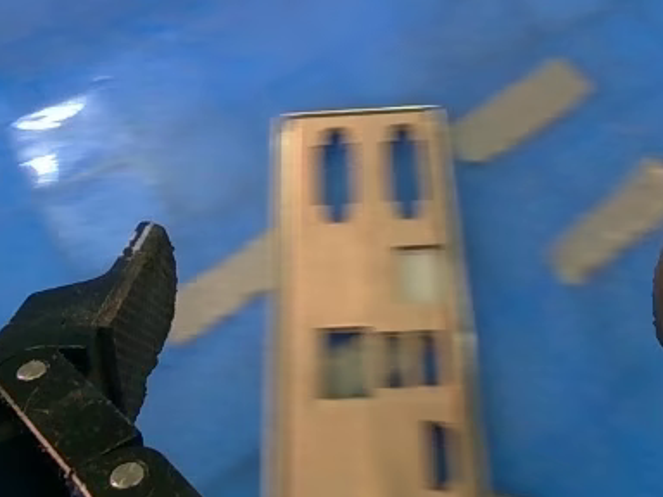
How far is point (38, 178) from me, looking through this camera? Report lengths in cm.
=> Approx. 26.9cm.
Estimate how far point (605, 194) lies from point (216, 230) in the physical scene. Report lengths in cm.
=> Approx. 12.8cm.
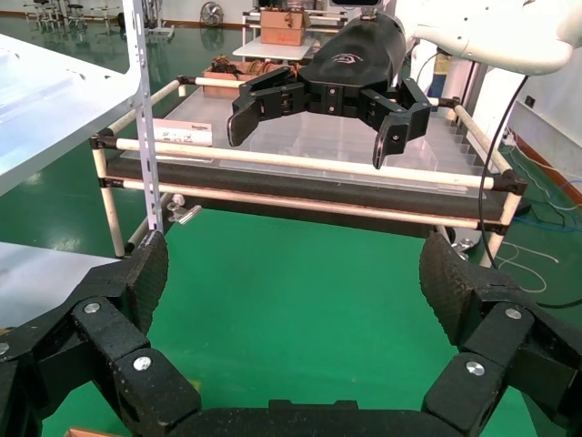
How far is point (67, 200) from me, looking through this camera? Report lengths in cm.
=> Approx. 242.3cm.
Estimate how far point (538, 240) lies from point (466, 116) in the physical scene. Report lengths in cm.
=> Approx. 143.4cm.
